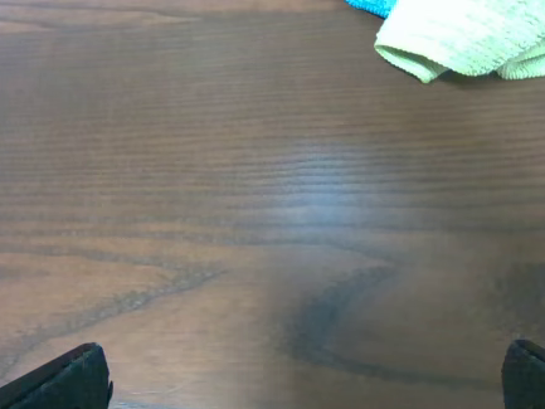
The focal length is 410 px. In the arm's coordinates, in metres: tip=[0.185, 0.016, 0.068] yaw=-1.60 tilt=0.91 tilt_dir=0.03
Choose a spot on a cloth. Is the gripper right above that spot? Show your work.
Cloth: pixel (522, 38)
Spot straight below the gripper: (314, 401)
Offset right in the image ≈ 0.100 m
Offset up in the image ≈ 0.151 m
Image right, in the arm's axes = (cos(yaw), sin(yaw)) = (cos(-1.60), sin(-1.60)) = (-0.029, -1.000)
Image up, in the arm's axes = (-sin(yaw), cos(yaw)) = (1.000, -0.029)
Move = offset right × image right + offset up × image up = 0.100 × (-0.029, -1.000) + 0.151 × (1.000, -0.029) = (0.148, -0.104) m
New position = tip + move = (0.185, 0.016) + (0.148, -0.104) = (0.333, -0.088) m
Length of the move = √(0.148² + (-0.104)²) = 0.181 m
Lined up (within 0.02 m)? 0.181 ≥ 0.02, so no
